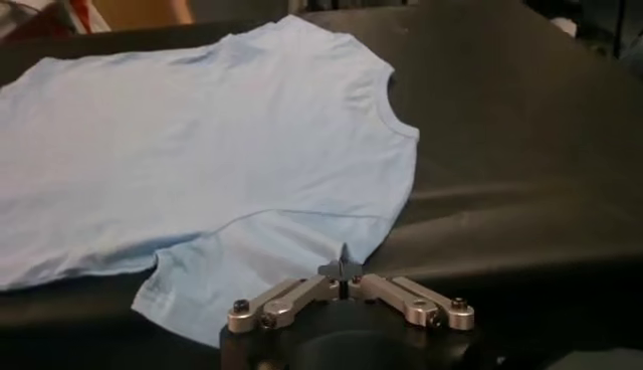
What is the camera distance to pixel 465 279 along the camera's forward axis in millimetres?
257

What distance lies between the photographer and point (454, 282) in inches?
10.12
